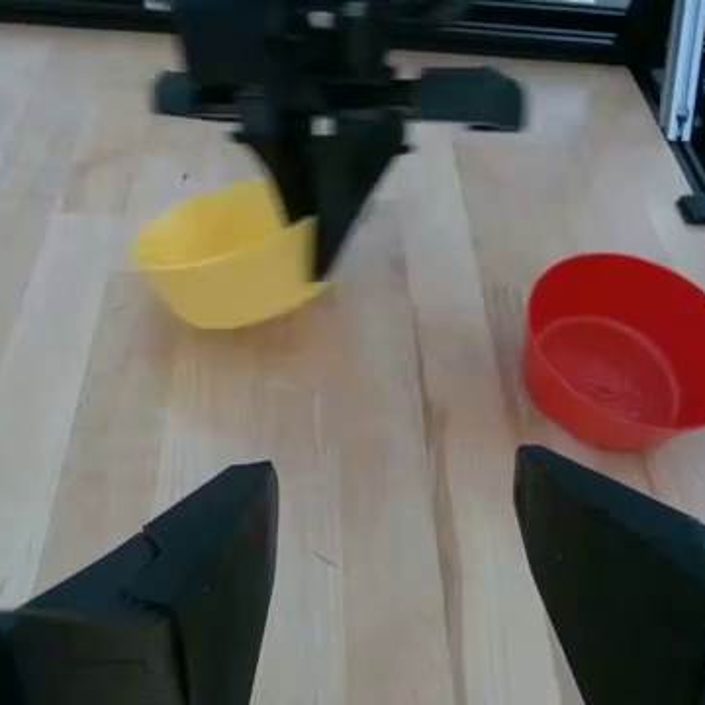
Would you say the red bowl located at column 633, row 351 or the yellow bowl located at column 202, row 281 is farther from the camera?
The red bowl is deeper.
Tell me how wide the yellow bowl located at column 202, row 281 is. Round it.
Probably around 9 cm.
